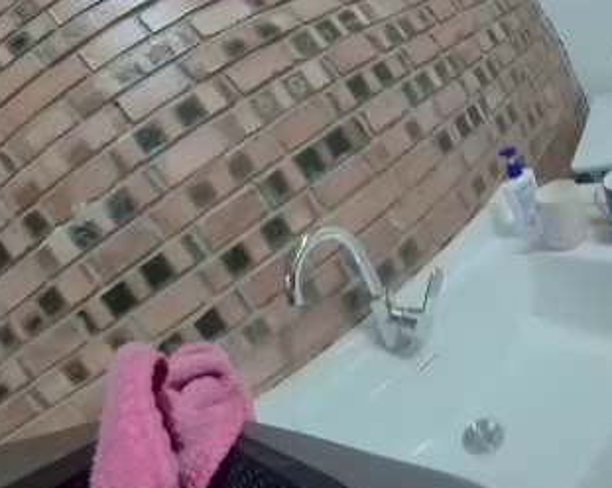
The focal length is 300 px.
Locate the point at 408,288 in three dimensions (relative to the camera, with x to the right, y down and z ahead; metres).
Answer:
(0.200, 0.082, 0.607)

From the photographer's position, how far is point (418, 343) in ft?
1.679

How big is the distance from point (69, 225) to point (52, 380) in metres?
0.275

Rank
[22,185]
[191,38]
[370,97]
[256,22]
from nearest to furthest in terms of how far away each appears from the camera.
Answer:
[22,185]
[191,38]
[256,22]
[370,97]

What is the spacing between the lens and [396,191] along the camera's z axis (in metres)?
0.597

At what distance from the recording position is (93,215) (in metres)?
0.368

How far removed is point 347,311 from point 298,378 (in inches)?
5.85

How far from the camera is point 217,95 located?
44.9cm

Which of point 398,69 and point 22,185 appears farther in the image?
point 398,69

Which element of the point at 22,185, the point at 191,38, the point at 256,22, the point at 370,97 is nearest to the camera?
the point at 22,185

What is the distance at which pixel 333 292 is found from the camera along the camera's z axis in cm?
54.4

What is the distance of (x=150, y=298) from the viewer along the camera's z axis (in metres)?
0.409

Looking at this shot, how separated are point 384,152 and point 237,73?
298 mm

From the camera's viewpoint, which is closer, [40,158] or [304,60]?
[40,158]

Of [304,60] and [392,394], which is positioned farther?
[304,60]

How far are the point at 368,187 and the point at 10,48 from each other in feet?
2.238

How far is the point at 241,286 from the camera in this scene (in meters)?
0.472

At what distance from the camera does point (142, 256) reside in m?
0.403

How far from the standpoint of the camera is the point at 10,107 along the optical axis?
299 mm

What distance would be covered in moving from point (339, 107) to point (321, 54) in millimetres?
105

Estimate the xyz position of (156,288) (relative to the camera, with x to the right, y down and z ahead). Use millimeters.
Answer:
(-225, 67, 413)

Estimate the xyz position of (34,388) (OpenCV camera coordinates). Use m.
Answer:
(-0.435, 0.249, 0.318)

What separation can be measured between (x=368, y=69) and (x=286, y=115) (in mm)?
211
